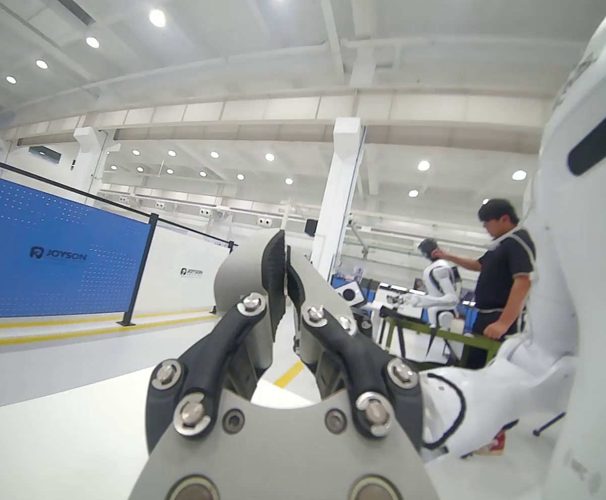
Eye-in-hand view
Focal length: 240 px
Tell me the distance from the viewpoint to the point at (x=180, y=287). [feet]
about 9.6 ft
How much distance separates the camera from the point at (x=174, y=266)? [feet]
about 9.1 ft
depth of the point at (x=99, y=253)
[feet]
about 6.4 ft
Please tell me the depth of the point at (x=166, y=311) as seen from the camera. [feet]
about 9.2 ft
In this picture, how far from the camera is the point at (x=42, y=302)? [feet]
about 5.3 ft
Distance of the point at (x=212, y=266) from the lens? [feet]
about 11.2 ft
Tell me how far into the scene the point at (x=77, y=400) sits, measured from the camera. [feet]
about 1.3 ft
